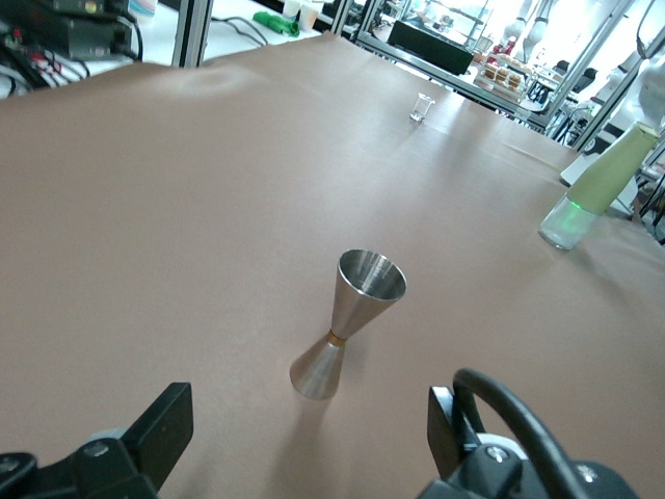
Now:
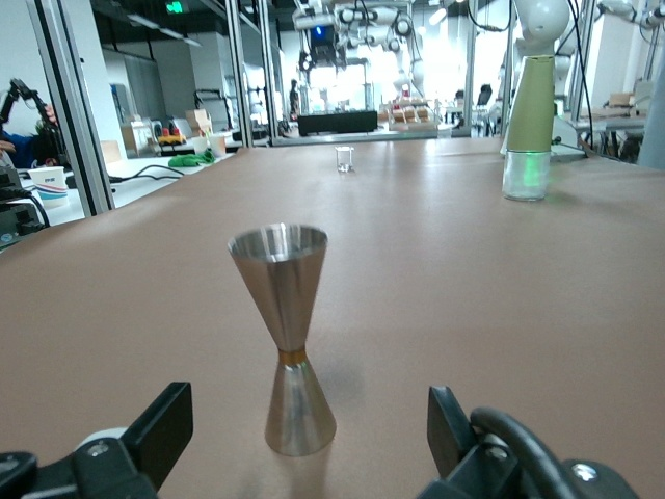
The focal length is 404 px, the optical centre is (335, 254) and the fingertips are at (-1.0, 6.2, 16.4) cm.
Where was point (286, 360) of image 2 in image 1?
[332, 340]
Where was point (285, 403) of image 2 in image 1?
[315, 362]
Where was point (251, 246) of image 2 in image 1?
[347, 270]
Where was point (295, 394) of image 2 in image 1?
[325, 361]
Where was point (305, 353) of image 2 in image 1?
[345, 341]
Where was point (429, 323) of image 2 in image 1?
[427, 332]
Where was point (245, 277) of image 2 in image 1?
[340, 289]
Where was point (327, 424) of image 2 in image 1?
[334, 386]
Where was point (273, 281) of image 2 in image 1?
[358, 306]
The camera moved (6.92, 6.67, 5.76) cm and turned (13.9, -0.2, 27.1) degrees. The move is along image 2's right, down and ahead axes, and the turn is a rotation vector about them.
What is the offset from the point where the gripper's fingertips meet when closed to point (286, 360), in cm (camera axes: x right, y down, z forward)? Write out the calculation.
Same point in image 1: (332, 340)
Lens distortion: small
With the camera's turn undone = (332, 340) rotated by (-13.9, 0.2, -27.1) degrees = (400, 437)
Parallax in x = 400 - 286 = 114 px
Pixels from centre = 400 - 335 = 65 px
Depth = (focal length * move right - pixels from centre * move ahead) / parallax = (404 * 6.92 - 65 * 5.76) / 114 = (2795.68 - 374.4) / 114 = 2421.28 / 114 = 21.2 cm
Right of the camera = (x - centre x) * depth / focal length = (286 - 335) * 21.2 / 404 = -2.6 cm
Down from the camera = (y - centre y) * depth / focal length = (360 - 254) * 21.2 / 404 = 5.6 cm
Offset = (right, down, depth) - fingertips = (-2.6, 5.6, 21.2) - (-1.0, 6.2, 16.4) = (-1.6, -0.6, 4.8) cm
Between the fingers? no
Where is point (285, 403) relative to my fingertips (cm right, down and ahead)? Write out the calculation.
Same point in image 1: (315, 362)
Lens distortion: small
With the camera's turn undone = (315, 362) rotated by (-13.9, 0.2, -27.1) degrees = (395, 469)
Parallax in x = 395 - 285 = 110 px
Pixels from centre = 395 - 335 = 60 px
Depth = (focal length * move right - pixels from centre * move ahead) / parallax = (404 * 6.92 - 60 * 5.76) / 110 = (2795.68 - 345.6) / 110 = 2450.08 / 110 = 22.3 cm
Right of the camera = (x - centre x) * depth / focal length = (285 - 335) * 22.3 / 404 = -2.8 cm
Down from the camera = (y - centre y) * depth / focal length = (403 - 254) * 22.3 / 404 = 8.2 cm
Offset = (right, down, depth) - fingertips = (-2.8, 8.2, 22.3) - (-1.0, 6.2, 16.4) = (-1.8, 2.0, 5.9) cm
Between the fingers? no
